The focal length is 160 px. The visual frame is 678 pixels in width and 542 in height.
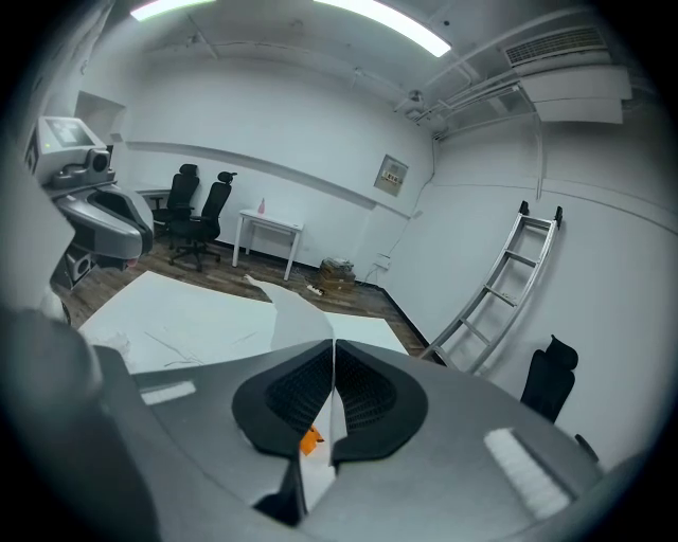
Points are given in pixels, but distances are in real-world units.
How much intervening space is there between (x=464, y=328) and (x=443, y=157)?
2349 millimetres

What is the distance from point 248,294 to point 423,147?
121.37 inches

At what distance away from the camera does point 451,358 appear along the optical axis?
4.174 feet

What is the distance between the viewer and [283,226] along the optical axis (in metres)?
1.755

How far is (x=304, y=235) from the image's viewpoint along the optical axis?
2.334 metres

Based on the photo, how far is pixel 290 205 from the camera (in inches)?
83.89

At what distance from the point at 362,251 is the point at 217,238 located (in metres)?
2.317

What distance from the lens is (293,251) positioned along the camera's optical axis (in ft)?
6.492

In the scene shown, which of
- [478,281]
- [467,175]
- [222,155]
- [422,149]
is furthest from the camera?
[422,149]

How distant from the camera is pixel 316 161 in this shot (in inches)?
73.56

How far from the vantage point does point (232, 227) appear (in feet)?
6.873

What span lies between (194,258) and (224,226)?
686mm

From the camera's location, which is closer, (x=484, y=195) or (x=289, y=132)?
(x=484, y=195)

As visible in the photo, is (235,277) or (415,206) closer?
(235,277)

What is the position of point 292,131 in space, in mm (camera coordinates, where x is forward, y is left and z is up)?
(1657, 628, 1724)

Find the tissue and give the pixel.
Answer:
(283, 310)

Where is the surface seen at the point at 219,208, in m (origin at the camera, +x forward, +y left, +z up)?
(1.479, 1.365, 0.643)

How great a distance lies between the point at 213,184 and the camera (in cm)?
156.7
